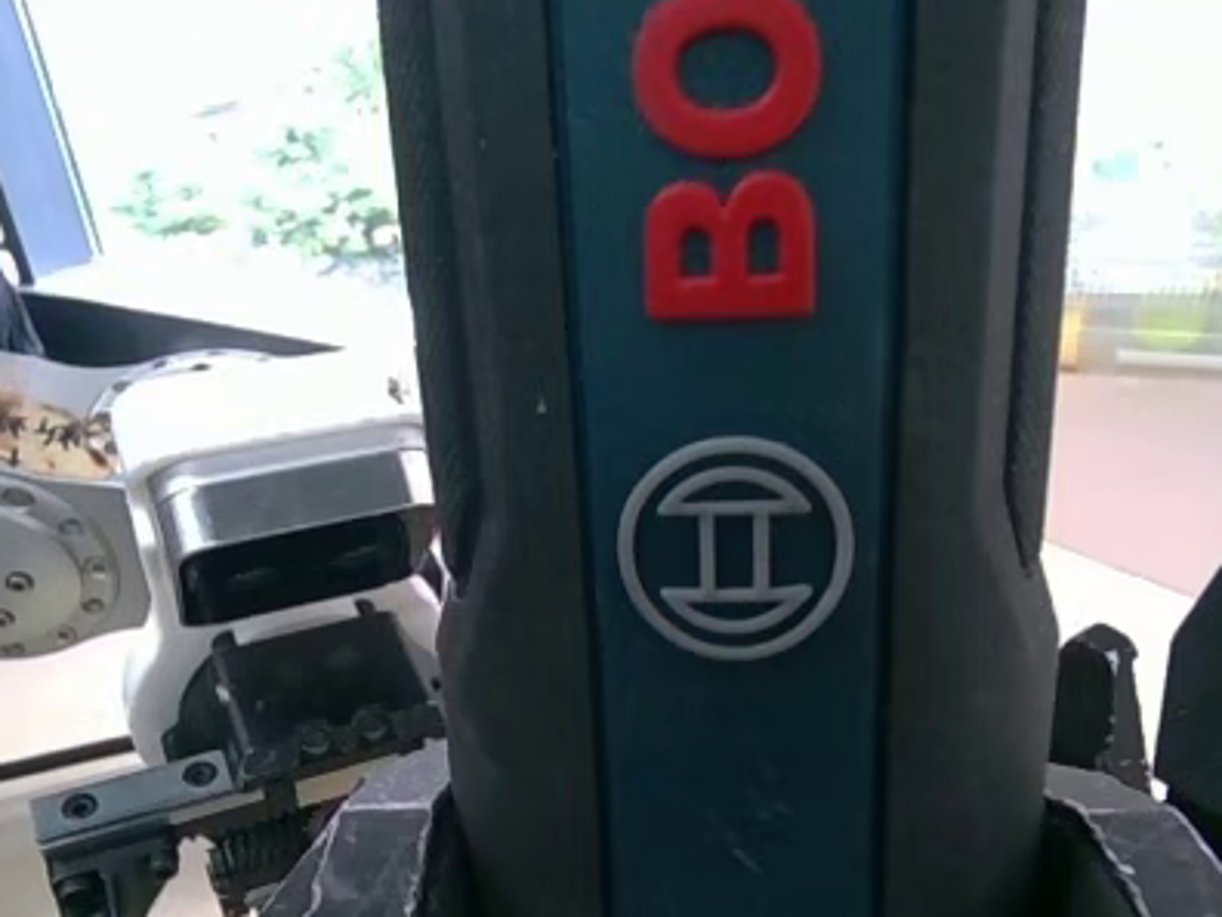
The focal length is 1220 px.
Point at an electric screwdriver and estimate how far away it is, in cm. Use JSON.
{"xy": [739, 165], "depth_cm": 5.8}
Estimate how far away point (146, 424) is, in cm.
19.0
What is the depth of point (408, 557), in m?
0.197
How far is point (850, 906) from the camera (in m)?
0.068
